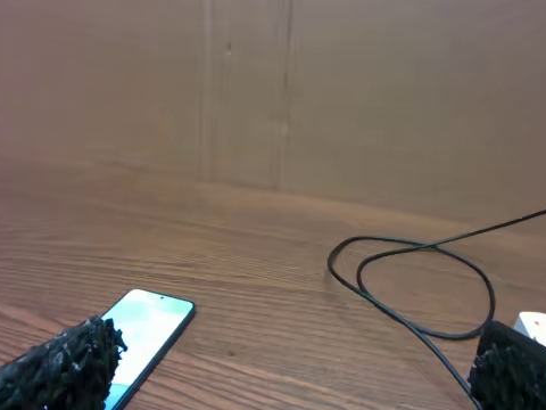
Q: What is the distance between the camera and point [374, 221] (millimeters)?
A: 575 millimeters.
Q: What is the distance between the camera and point [398, 344] (millimeters)?
A: 342 millimeters.
Q: What is the distance between the camera and point [129, 261] (millimeters)?
A: 450 millimeters.
Q: What is the distance between the camera and point [21, 138] (millimeters)?
A: 789 millimeters.
Q: What is the distance between the camera and point [292, 64] (millimeters)?
A: 579 millimeters.
Q: What is the distance between the camera and point [269, 281] (millimeters)?
A: 424 millimeters.
Q: Let me know the depth of point [364, 188]. Report lengths in millimeters.
A: 619 millimeters.
Q: How long would a straight line from point [21, 138] to point [269, 281] be (millimeters)?
A: 665 millimeters.
